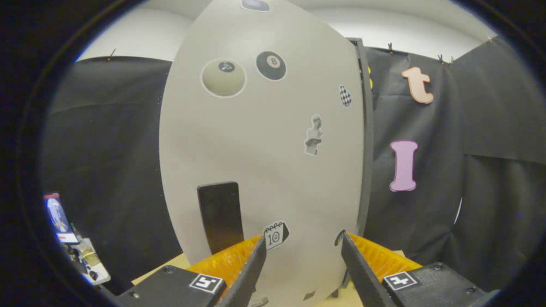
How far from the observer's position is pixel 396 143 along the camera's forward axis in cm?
73.9

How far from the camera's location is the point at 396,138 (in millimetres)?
739

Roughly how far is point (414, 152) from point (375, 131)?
0.243 meters

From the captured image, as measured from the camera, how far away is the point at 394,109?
737 mm

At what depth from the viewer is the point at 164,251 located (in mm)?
914

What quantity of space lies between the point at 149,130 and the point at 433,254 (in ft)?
6.715

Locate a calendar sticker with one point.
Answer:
(275, 234)

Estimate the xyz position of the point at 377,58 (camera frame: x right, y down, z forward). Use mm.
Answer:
(551, -647, 749)

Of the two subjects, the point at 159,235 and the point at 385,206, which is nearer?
the point at 385,206

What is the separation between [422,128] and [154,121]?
1.585 metres

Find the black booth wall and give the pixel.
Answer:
(107, 150)

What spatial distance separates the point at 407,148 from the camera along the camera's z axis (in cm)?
71.5

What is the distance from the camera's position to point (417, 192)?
26.99 inches

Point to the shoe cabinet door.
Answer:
[265,150]

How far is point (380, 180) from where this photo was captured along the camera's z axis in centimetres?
77.7

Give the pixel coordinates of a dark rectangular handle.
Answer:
(221, 215)

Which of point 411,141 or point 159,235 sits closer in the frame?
point 411,141

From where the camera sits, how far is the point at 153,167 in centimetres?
98.3

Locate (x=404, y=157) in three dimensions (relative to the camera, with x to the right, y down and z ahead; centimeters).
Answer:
(65.6, 0.2, 72.1)

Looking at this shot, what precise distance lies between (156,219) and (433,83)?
1970 mm
